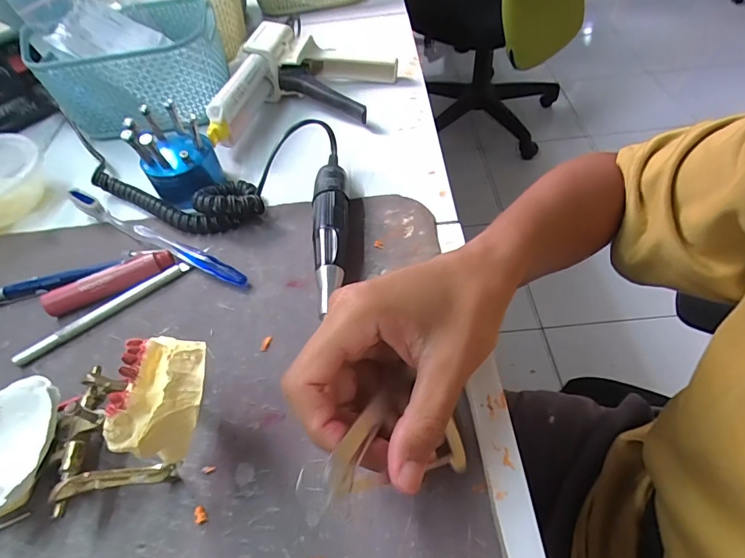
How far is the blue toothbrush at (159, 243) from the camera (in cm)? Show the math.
Edges: (69, 195), (247, 284)
Actual size parallel to the image plane: about 15.4 cm
Apparent size = sqrt((247 - 69)^2 + (284 - 195)^2) = 199 px
Focal length: about 440 px
Depth = focal length * actual size / apparent size = 440 * 15.4 / 199 = 34.1 cm
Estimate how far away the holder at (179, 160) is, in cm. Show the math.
Edges: (143, 103), (200, 190)
Actual size parallel to the image plane: about 8.6 cm
Apparent size = sqrt((200 - 143)^2 + (190 - 103)^2) = 104 px
Depth = focal length * actual size / apparent size = 440 * 8.6 / 104 = 36.4 cm
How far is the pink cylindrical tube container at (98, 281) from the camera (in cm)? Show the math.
Edges: (43, 308), (173, 257)
Actual size parallel to the image plane: about 9.9 cm
Apparent size = sqrt((173 - 43)^2 + (308 - 257)^2) = 140 px
Depth = focal length * actual size / apparent size = 440 * 9.9 / 140 = 31.1 cm
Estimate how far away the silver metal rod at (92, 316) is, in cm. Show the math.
Edges: (14, 363), (186, 265)
Actual size parallel to the image plane: about 13.7 cm
Apparent size = sqrt((186 - 14)^2 + (363 - 265)^2) = 198 px
Depth = focal length * actual size / apparent size = 440 * 13.7 / 198 = 30.4 cm
